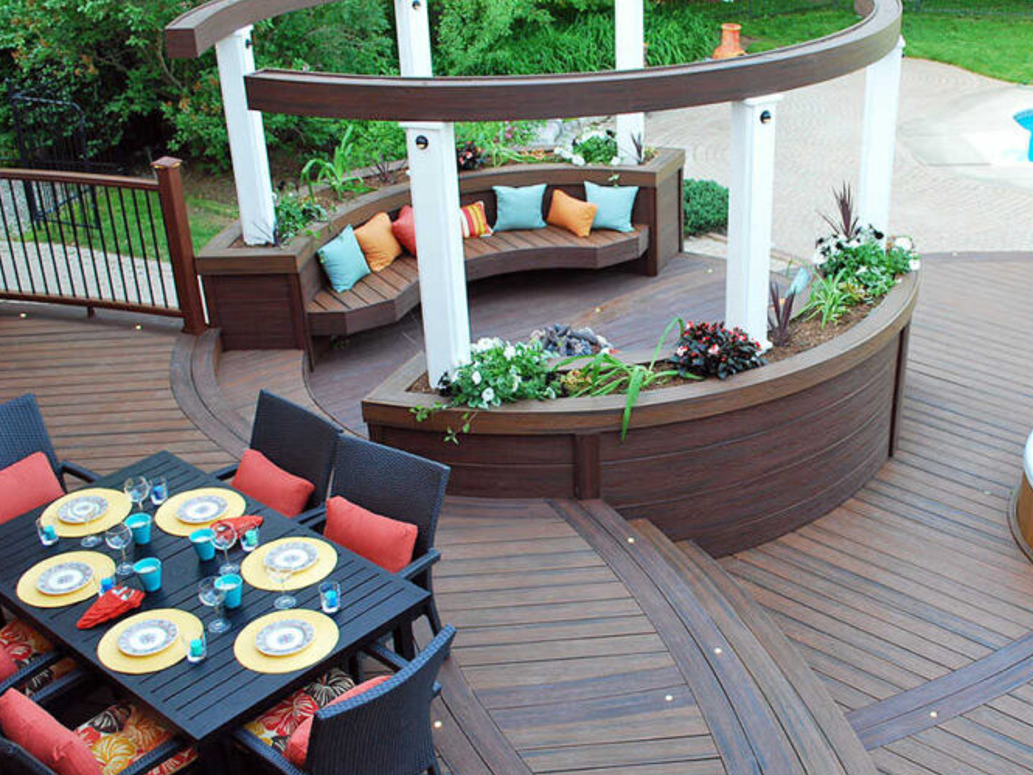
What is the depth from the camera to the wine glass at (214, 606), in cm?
444.1
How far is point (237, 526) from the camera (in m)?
4.82
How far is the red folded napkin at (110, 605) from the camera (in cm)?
439.8
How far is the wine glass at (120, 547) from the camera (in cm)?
467.6
